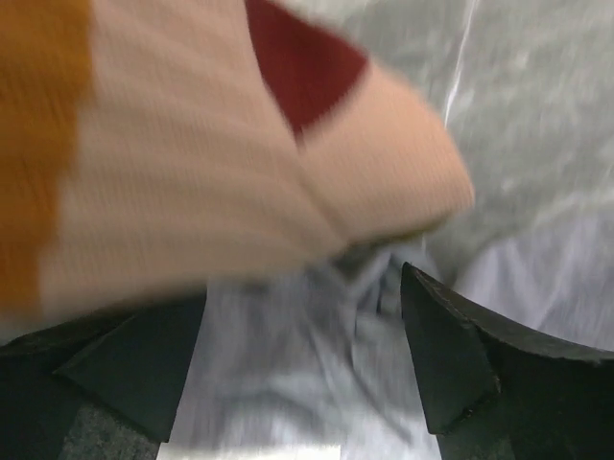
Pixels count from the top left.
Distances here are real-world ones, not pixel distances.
Going straight from pixel (353, 371) to pixel (551, 320) covers 10.7 cm.
The scene depth at pixel (504, 394) is 6.8 cm.
From pixel (183, 422) to pixel (473, 146) it is 21.1 cm.
